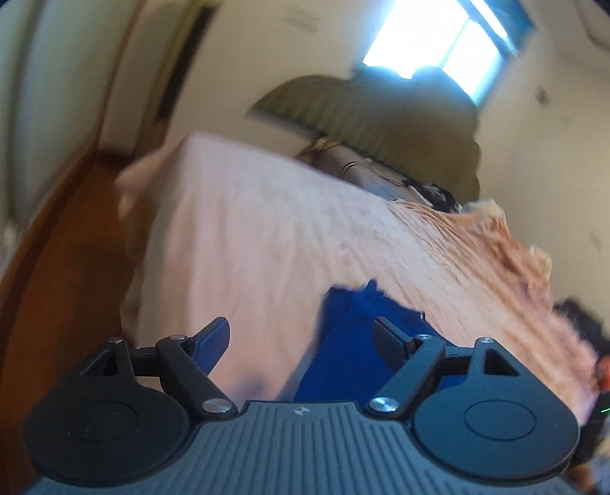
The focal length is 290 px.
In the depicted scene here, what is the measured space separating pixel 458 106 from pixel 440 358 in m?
2.068

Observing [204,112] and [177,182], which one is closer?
[177,182]

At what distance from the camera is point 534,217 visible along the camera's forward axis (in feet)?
5.952

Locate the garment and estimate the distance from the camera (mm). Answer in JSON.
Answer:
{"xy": [354, 342], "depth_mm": 257}

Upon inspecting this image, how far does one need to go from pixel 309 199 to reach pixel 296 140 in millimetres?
1075

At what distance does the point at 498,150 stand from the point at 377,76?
4.881ft

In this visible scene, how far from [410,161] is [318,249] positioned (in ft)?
5.403

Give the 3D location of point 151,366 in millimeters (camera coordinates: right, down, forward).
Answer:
(-52, 40, 84)

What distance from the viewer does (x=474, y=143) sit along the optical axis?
1796 millimetres

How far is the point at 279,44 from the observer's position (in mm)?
1101

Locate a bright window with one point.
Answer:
(439,41)

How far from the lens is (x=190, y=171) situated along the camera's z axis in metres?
0.389

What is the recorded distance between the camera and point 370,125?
1496 millimetres

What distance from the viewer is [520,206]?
194.7 cm

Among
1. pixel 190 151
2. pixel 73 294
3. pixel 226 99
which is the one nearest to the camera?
pixel 190 151

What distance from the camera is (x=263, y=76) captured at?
46.79 inches

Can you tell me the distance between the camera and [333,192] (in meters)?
0.619

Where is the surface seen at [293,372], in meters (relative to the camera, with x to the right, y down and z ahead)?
(-0.006, 0.093, 0.207)

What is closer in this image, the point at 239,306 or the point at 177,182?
the point at 239,306
